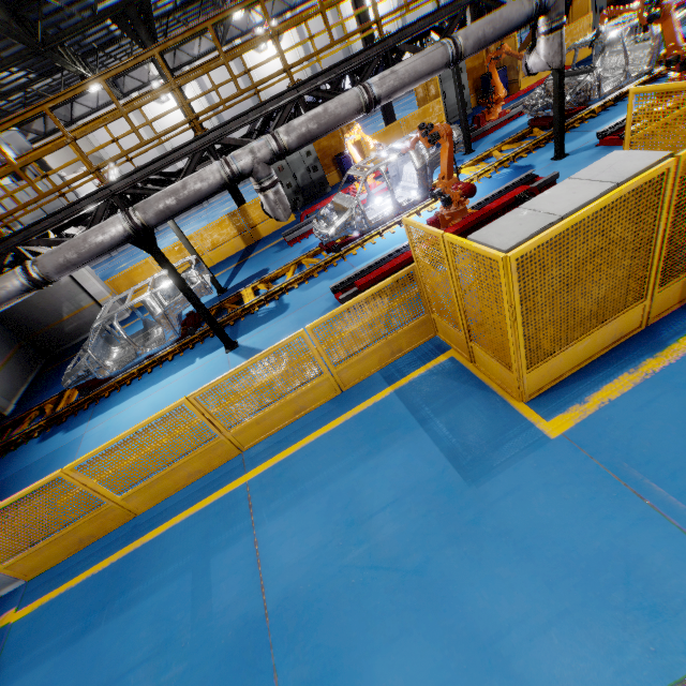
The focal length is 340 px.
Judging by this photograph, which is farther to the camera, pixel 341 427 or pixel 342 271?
pixel 342 271

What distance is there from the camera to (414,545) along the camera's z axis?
3.82 m

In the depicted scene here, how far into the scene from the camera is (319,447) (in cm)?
533

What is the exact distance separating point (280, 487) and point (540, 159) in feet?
36.2

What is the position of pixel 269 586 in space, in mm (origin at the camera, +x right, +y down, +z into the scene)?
(-875, 2908, 4090)

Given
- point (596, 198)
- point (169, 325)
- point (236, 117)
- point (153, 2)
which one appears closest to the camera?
point (596, 198)

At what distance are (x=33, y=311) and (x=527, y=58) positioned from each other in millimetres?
17788

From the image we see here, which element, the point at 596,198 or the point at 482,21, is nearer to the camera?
the point at 596,198

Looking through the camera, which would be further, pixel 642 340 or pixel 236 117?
pixel 236 117

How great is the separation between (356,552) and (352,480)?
2.93 feet

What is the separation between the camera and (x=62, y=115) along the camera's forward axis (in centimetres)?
2264

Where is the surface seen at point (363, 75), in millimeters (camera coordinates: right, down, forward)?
(419, -5366, 6883)

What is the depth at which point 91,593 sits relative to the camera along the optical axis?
4992mm

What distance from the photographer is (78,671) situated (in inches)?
167

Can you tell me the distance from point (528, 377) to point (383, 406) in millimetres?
2113

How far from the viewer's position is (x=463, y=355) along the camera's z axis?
217 inches

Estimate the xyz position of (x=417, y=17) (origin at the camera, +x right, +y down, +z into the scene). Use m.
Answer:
(5.82, -25.43, 26.81)

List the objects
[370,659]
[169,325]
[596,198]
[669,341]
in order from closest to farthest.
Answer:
1. [370,659]
2. [596,198]
3. [669,341]
4. [169,325]

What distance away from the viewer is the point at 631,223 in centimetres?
364

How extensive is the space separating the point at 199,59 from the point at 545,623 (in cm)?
3228

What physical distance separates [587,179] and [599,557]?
3.85 m

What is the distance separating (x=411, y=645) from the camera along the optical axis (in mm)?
3209

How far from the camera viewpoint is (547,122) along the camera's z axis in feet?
34.9
